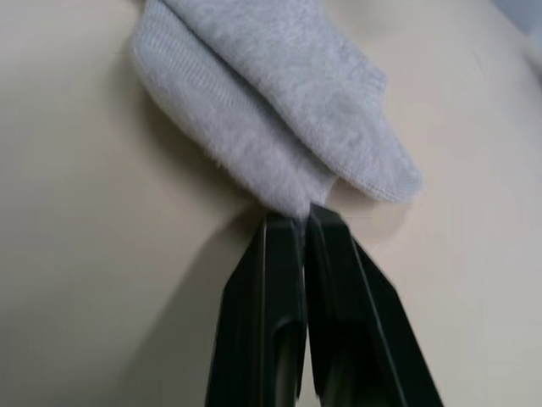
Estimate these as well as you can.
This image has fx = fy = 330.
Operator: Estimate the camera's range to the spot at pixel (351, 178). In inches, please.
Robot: 4.2 in
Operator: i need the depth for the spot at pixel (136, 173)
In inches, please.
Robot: 3.4 in
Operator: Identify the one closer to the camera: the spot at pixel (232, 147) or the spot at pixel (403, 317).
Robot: The spot at pixel (403, 317)
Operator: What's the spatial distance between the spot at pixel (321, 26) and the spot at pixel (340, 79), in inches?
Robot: 1.1 in
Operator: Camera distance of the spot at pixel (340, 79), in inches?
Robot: 5.2 in
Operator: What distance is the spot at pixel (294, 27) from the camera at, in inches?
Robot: 4.8 in
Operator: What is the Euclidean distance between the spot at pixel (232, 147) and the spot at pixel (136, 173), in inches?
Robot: 1.0 in
